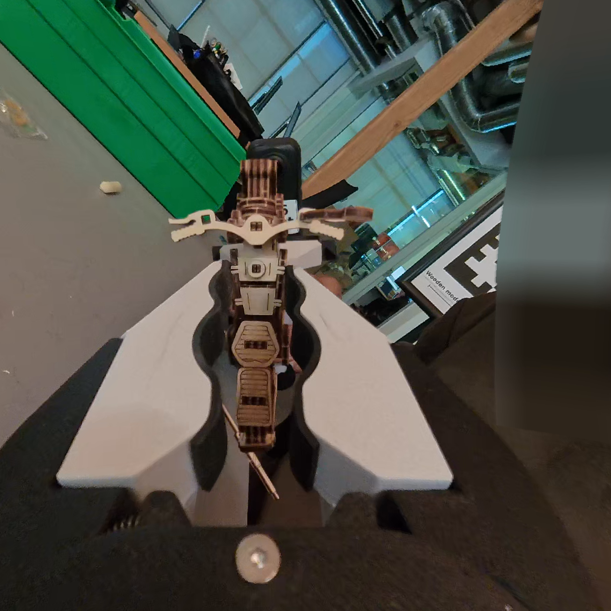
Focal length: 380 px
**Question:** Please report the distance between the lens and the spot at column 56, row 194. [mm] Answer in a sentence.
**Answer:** The spot at column 56, row 194 lies at roughly 256 millimetres from the camera.

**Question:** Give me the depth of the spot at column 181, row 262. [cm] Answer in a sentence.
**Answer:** The distance from the camera to the spot at column 181, row 262 is 36.6 centimetres.

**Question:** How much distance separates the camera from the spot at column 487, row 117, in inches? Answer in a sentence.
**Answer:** Along the camera's viewing axis, the spot at column 487, row 117 is 144.6 inches out.

